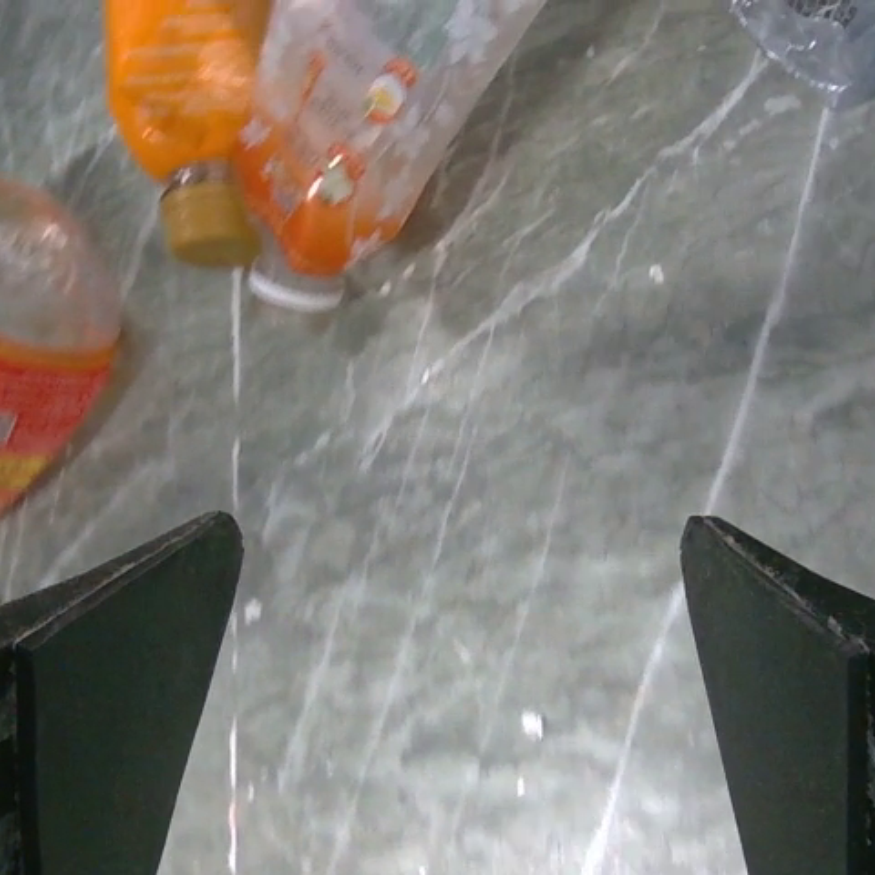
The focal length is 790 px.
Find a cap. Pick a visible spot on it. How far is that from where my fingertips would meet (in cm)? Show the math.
Where the fingertips would meet: at (461, 533), depth ≈ 14.9 cm
Cap: at (212, 237), depth ≈ 26.3 cm
Forward = object depth - fingertip depth = 26.3 - 14.9 = 11.4 cm
Right of the fingertips ≈ -8.7 cm
Down from the fingertips ≈ -8.4 cm
Total distance = √(forward² + right² + down²) = √(11.4² + (-8.7)² + (-8.4)²) = 16.6 cm
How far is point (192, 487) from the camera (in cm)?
30.0
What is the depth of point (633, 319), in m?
0.22
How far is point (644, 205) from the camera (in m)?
0.23
